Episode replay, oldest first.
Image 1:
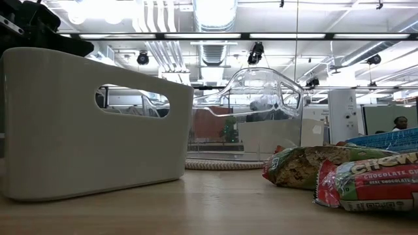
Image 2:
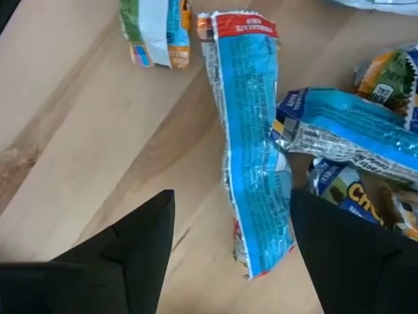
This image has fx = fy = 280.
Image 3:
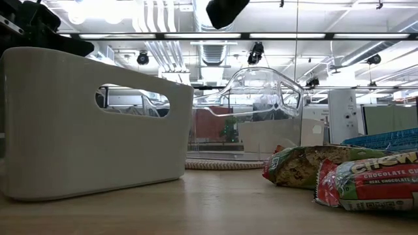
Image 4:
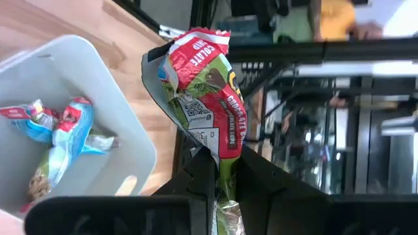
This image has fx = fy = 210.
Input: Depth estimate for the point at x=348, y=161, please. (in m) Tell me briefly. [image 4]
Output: Roughly 3.30m.
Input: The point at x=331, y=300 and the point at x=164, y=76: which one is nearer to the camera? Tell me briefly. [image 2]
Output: The point at x=331, y=300.
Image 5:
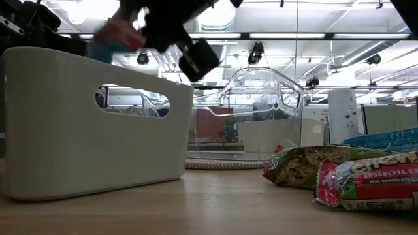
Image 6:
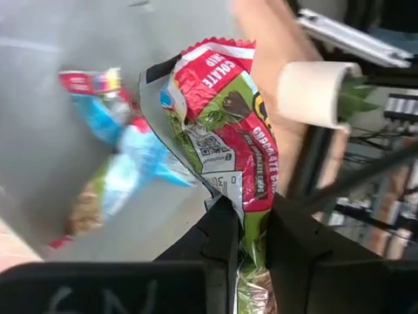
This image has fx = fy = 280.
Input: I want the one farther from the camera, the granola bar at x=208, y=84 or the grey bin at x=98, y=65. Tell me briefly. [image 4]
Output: The grey bin is more distant.
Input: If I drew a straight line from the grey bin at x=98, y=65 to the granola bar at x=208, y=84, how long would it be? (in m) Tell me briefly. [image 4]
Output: Somewhere around 0.17m.
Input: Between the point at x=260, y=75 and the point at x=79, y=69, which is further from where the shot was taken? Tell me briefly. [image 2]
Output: The point at x=79, y=69 is the more distant one.
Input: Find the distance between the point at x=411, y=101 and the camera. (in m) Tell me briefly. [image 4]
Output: Depth: 2.88m.
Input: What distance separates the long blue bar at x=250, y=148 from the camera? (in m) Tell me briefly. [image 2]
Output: It's 0.13m away.
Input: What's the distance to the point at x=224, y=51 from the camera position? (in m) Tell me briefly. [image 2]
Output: 0.13m.
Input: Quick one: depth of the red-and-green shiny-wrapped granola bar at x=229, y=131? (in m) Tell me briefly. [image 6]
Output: Looks like 0.08m.
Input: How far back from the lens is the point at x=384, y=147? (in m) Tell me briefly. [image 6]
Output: About 1.27m from the camera.
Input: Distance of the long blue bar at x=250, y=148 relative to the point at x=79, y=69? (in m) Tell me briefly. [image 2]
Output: About 0.10m, straight-line.
